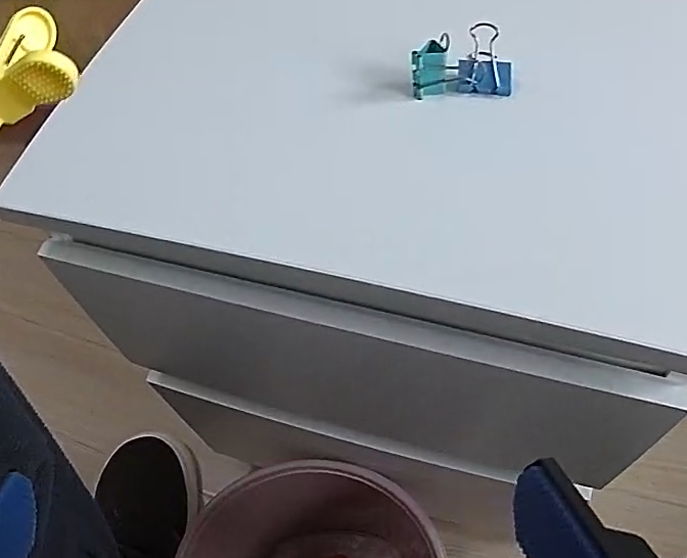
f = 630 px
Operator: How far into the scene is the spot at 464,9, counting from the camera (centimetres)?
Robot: 31.6
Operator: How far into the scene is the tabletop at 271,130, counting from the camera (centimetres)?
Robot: 28.2
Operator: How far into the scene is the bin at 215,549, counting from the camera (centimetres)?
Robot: 48.3
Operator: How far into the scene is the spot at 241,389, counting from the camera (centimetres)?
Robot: 41.0
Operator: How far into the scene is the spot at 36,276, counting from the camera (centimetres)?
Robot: 87.3
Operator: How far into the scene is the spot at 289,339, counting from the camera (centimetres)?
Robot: 30.4
